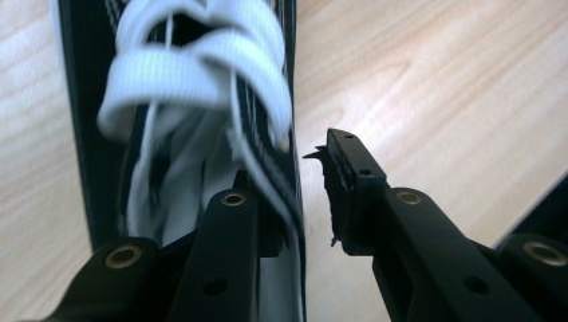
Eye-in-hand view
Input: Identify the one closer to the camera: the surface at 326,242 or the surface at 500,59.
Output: Of the surface at 500,59 and the surface at 326,242, the one nearer the lens is the surface at 326,242.
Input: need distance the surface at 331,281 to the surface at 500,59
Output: The Euclidean distance from the surface at 331,281 to the surface at 500,59 measures 17cm.
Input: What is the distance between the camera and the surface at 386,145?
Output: From the lens, the surface at 386,145 is about 16cm away.
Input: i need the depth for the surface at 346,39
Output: In camera coordinates, the surface at 346,39 has a depth of 15cm.
